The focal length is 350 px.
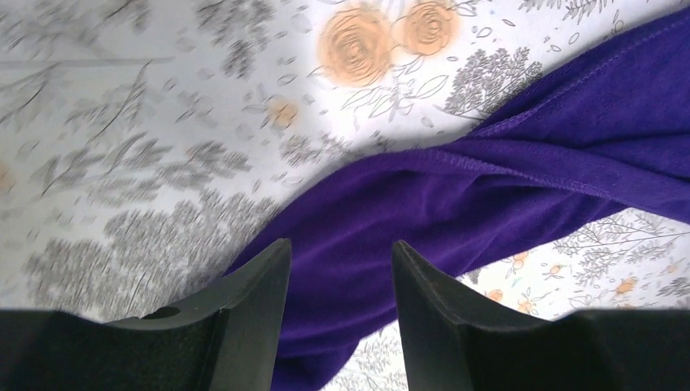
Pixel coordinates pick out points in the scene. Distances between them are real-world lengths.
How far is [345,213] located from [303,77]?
0.079m

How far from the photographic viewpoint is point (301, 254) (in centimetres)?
21.0

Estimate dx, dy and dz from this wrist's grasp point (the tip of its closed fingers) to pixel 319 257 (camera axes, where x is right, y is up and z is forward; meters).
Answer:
(-0.014, -0.017, 0.066)

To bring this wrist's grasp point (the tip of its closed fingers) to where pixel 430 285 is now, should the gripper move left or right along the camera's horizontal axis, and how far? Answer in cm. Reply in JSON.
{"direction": "right", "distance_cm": 2.5}

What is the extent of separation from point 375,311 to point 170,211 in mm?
141

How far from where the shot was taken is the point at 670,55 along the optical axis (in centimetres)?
22.2

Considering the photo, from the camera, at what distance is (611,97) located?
225mm

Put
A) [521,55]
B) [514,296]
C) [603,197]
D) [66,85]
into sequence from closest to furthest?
1. [66,85]
2. [521,55]
3. [603,197]
4. [514,296]

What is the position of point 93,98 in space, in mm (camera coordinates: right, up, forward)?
(-121, 48, 167)

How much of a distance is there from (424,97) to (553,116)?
0.290 ft

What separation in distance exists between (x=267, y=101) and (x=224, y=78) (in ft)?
0.076

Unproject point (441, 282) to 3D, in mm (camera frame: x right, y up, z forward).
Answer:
(26, -23, 94)

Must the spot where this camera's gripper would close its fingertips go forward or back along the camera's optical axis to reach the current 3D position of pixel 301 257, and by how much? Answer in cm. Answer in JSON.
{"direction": "forward", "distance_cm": 6.2}

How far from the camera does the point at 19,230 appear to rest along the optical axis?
18.4 cm

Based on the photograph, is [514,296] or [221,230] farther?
[514,296]

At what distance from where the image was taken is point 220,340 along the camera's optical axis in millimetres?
65

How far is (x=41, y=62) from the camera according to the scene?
156mm

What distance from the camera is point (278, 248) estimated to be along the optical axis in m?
0.127

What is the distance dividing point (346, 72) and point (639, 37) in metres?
0.179

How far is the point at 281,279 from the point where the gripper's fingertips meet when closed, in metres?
0.032

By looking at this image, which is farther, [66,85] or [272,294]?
[66,85]

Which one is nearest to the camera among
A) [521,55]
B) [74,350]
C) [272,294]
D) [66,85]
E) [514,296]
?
[74,350]

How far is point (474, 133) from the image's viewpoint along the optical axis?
0.211 metres

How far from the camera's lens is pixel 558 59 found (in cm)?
21.1

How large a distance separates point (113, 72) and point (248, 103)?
2.47 inches

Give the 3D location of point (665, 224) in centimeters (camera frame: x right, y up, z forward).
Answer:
(27.3, -2.2, 29.6)
